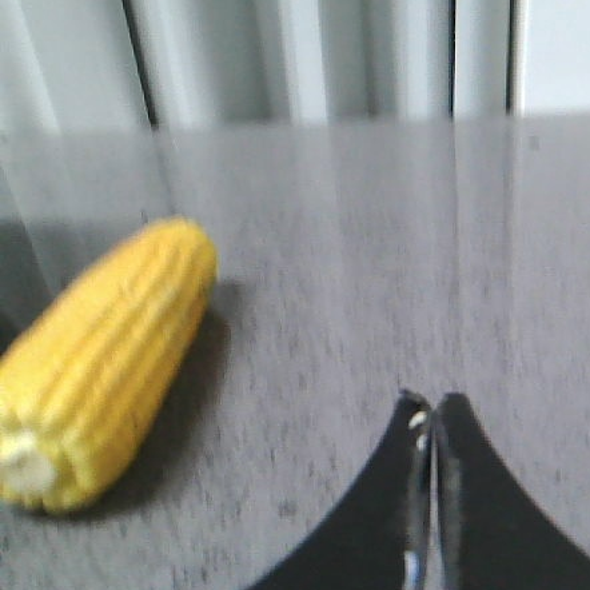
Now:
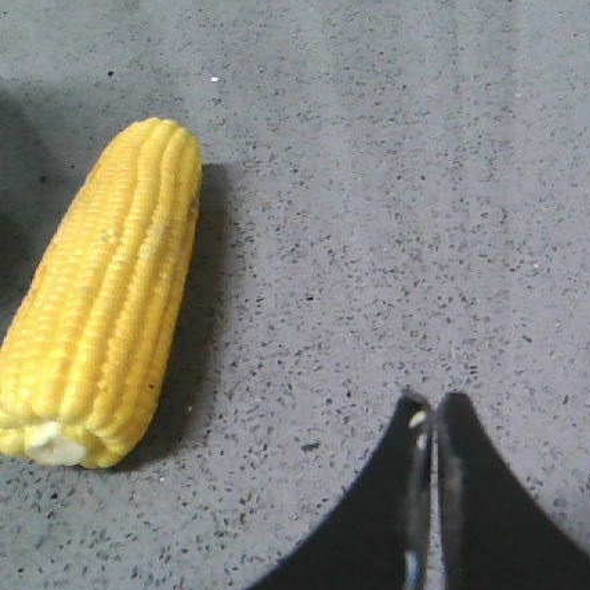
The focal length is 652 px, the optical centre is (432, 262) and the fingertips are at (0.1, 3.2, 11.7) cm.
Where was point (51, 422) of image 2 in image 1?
[30, 432]
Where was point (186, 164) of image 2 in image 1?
[202, 257]
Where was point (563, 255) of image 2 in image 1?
[554, 359]
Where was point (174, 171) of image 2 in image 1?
[191, 256]
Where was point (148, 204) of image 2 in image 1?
[164, 271]
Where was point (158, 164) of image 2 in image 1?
[178, 245]
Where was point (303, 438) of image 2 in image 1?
[280, 503]
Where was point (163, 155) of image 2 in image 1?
[184, 245]
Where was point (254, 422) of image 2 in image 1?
[230, 486]
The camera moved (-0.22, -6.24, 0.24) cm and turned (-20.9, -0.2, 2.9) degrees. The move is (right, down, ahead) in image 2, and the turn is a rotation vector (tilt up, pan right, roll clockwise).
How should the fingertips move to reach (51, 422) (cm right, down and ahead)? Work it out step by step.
Same point in image 1: (30, 432)
Lens distortion: small
With the camera's turn undone = (30, 432) rotated by (20.9, 0.2, -2.9) degrees = (49, 210)
Shift in y = 210 − 422 = -212 px
Pixels from centre = 210 − 262 = -52 px
Depth = (focal length × move down − pixels from centre × move ahead) / shift = (652 × (-6.24) − (-52) × 0.24) / (-212) = (-4068.48 − (-12.48)) / (-212) = -4056 / (-212) = 19.1 cm
Right of the camera = (x − centre x) × depth / focal length = (51 − 432) × 19.1 / 652 = -11.2 cm
Down from the camera = (y − centre y) × depth / focal length = (422 − 262) × 19.1 / 652 = 4.7 cm
Offset = (right, down, depth) − fingertips = (-11.2, 4.7, 19.1) − (0.1, 3.2, 11.7) = (-11.3, 1.5, 7.4) cm
Between the fingers? no
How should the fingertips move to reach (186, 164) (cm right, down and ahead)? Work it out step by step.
Same point in image 1: (202, 257)
Lens distortion: small
With the camera's turn undone = (202, 257) rotated by (20.9, 0.2, -2.9) degrees = (182, 21)
Shift in y = 21 − 164 = -143 px
Pixels from centre = 21 − 262 = -241 px
Depth = (focal length × move down − pixels from centre × move ahead) / shift = (652 × (-6.24) − (-241) × 0.24) / (-143) = (-4068.48 − (-57.84)) / (-143) = -4010.64 / (-143) = 28.0 cm
Right of the camera = (x − centre x) × depth / focal length = (186 − 432) × 28.0 / 652 = -10.6 cm
Down from the camera = (y − centre y) × depth / focal length = (164 − 262) × 28.0 / 652 = -4.2 cm
Offset = (right, down, depth) − fingertips = (-10.6, -4.2, 28.0) − (0.1, 3.2, 11.7) = (-10.7, -7.4, 16.3) cm
Between the fingers? no
